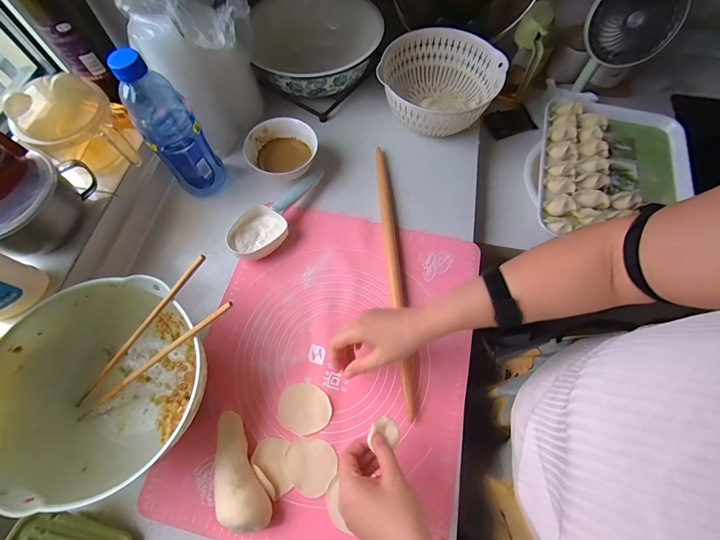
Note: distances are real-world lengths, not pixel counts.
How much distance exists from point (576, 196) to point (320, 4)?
0.639 meters

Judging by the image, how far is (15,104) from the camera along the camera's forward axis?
1.437 ft

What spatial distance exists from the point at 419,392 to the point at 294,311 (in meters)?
0.227

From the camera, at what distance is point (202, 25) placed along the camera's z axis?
511mm

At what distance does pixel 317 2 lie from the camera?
686 millimetres

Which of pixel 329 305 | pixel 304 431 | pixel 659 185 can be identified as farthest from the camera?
pixel 659 185

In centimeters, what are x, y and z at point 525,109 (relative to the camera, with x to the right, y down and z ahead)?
(39.1, -37.9, 78.4)

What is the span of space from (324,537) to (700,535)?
398 millimetres

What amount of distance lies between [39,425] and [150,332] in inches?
6.33

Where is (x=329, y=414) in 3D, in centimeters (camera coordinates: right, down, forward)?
(-4.4, 20.5, 47.2)

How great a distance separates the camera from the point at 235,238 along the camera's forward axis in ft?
1.822

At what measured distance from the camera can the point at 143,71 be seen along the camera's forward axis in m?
0.433

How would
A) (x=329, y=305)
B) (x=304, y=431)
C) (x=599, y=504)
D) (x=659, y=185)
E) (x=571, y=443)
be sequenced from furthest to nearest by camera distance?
1. (x=659, y=185)
2. (x=329, y=305)
3. (x=304, y=431)
4. (x=571, y=443)
5. (x=599, y=504)

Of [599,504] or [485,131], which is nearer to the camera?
[599,504]

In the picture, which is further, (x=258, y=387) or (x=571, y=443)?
(x=258, y=387)

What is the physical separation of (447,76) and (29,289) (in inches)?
32.46

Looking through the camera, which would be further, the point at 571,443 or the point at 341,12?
the point at 341,12

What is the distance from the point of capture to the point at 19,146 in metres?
0.445

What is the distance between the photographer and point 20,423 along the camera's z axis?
0.410m

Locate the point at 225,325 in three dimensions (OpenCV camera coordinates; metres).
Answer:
(-0.211, 0.087, 0.523)

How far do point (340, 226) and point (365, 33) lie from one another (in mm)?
459

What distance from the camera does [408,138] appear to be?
67.1 centimetres

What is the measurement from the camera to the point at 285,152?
633 millimetres
